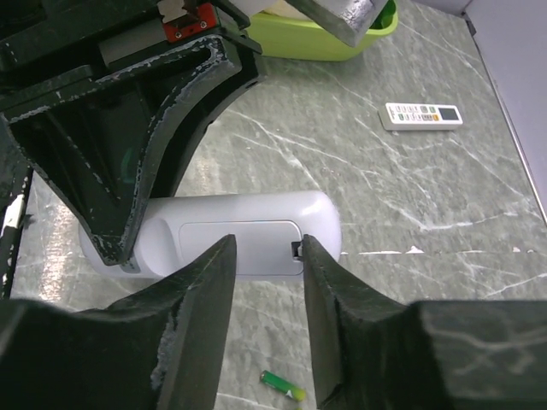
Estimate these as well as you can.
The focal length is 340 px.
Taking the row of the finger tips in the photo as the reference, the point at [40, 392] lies below it.
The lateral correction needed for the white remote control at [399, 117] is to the right.
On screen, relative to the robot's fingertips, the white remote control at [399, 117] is higher.
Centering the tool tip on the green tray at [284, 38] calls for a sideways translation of 0.3 inches to the right.
